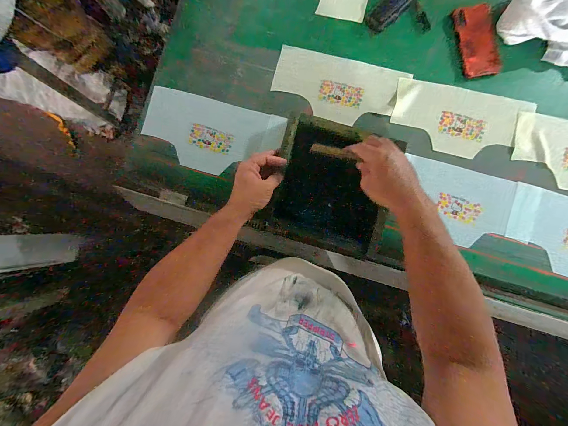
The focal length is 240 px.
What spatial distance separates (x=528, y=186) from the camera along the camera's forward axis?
53.6 cm

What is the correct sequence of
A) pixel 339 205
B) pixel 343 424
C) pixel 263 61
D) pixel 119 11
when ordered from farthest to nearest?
pixel 119 11 > pixel 263 61 > pixel 339 205 > pixel 343 424

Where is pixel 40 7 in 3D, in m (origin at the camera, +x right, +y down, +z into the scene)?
(-1.108, -0.938, 1.104)

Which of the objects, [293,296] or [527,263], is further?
[527,263]

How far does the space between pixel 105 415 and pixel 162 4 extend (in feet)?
6.960

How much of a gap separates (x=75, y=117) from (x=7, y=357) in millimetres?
1381

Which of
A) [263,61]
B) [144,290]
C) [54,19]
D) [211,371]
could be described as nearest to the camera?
[211,371]

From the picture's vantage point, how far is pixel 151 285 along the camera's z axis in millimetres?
420

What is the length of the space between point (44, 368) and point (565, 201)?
1697 millimetres

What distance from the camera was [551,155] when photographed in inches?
21.10

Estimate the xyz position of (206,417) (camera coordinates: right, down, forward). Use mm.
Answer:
(-69, 183, 217)

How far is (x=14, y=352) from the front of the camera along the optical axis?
83.9 cm

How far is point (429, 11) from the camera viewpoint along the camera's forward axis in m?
0.554

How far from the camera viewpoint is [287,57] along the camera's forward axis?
1.844ft

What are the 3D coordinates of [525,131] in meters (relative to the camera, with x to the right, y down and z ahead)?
(0.535, -0.181, 0.537)

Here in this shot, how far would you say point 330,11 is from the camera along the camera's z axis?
0.571 m

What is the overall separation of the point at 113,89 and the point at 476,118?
1772 millimetres

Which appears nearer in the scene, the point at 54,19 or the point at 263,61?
the point at 263,61

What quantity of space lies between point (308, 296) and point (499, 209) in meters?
0.485

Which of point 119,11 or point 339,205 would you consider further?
point 119,11

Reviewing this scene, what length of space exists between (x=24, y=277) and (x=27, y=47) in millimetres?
1179

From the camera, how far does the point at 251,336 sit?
299 millimetres

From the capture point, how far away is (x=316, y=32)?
1.893ft
